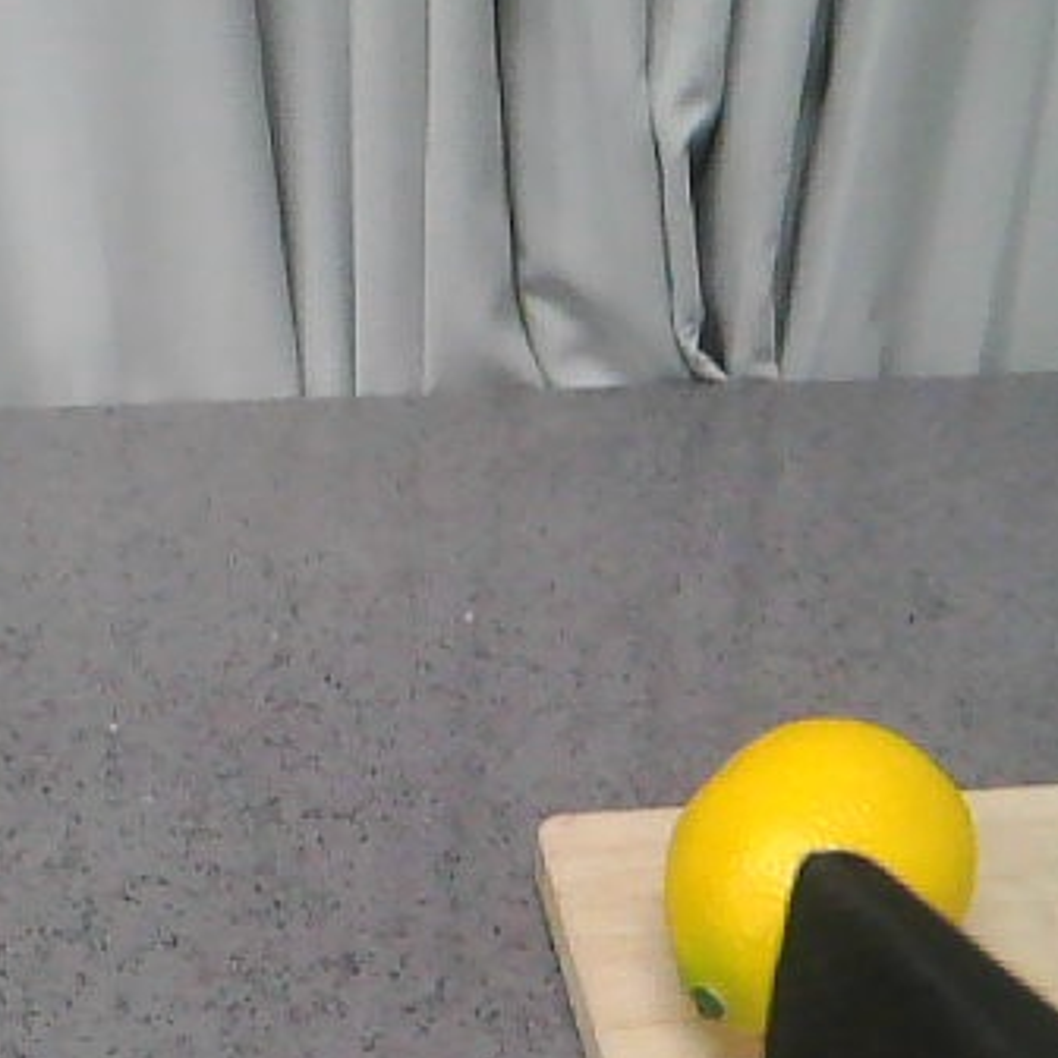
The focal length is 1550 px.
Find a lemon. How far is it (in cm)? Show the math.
Pixel: (826, 785)
Endpoints: (671, 935), (947, 777)
Apparent size = √((947 - 671)² + (935 - 777)²) = 318 px
Actual size ≈ 7.7 cm
Distance = focal length · actual size / apparent size = 1550 · 7.7 / 318 = 37.5 cm
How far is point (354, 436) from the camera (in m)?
0.705
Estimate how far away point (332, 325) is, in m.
0.734
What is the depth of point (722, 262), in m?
0.719
